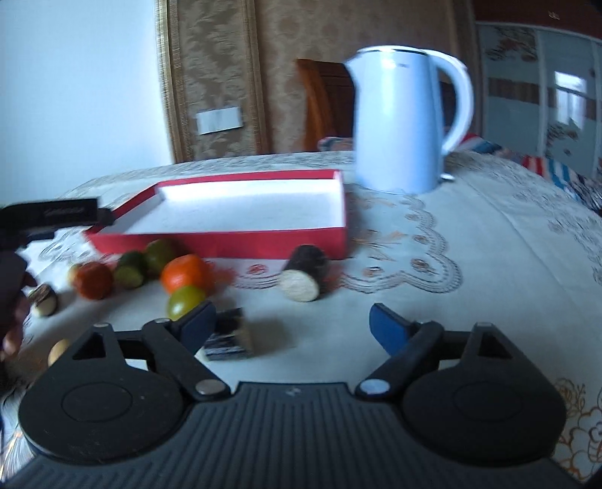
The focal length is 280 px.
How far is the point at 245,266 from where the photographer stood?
265mm

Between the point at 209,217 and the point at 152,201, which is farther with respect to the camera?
the point at 152,201

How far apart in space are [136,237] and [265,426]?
288 mm

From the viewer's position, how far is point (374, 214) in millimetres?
339

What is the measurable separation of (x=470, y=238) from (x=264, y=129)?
1.076 metres

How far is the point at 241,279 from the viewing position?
248 millimetres

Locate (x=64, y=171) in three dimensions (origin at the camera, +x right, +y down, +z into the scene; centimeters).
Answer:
(-96.8, -28.2, 87.4)

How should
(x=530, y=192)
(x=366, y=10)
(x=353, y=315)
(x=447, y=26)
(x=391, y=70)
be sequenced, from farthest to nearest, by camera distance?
(x=447, y=26)
(x=366, y=10)
(x=530, y=192)
(x=391, y=70)
(x=353, y=315)

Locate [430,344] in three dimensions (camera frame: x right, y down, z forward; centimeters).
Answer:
(4.1, 3.2, 7.2)

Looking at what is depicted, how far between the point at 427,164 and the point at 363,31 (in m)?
1.468

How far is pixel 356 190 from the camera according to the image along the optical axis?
0.421 metres

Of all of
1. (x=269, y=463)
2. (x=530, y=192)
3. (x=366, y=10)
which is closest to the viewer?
(x=269, y=463)

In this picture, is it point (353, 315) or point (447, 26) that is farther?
point (447, 26)

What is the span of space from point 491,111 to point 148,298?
3.818 m

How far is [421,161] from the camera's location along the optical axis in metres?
0.387

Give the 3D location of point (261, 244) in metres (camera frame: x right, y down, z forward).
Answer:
(-0.028, 0.006, 0.262)

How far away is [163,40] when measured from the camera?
2.551 feet

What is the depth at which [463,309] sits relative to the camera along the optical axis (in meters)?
0.183

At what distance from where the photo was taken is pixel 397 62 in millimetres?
329

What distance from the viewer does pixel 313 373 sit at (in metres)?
0.153

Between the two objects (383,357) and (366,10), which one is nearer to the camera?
(383,357)

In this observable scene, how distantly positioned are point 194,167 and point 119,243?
43.9cm

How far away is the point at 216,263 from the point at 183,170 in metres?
0.500
